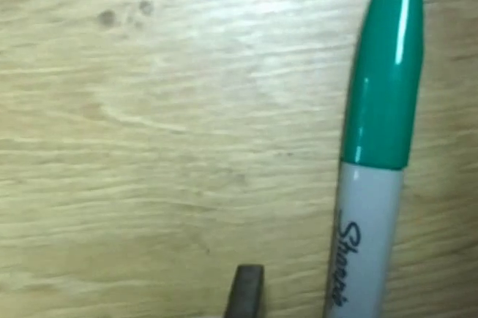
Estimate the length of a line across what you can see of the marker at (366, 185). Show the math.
Real span ~ 1.9 cm
Edge pixels: (339, 181), (400, 190)
Apparent span = sqrt((400 - 339)**2 + (190 - 181)**2) = 62 px
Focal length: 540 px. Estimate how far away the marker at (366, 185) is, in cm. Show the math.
Distance = focal length * real span / apparent span = 540 * 1.9 / 62 = 16.5 cm
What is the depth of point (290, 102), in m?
0.172
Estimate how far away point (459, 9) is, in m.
0.168
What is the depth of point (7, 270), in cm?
18.2
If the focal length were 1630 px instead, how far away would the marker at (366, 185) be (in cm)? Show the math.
Distance = focal length * real span / apparent span = 1630 * 1.9 / 62 = 50.0 cm
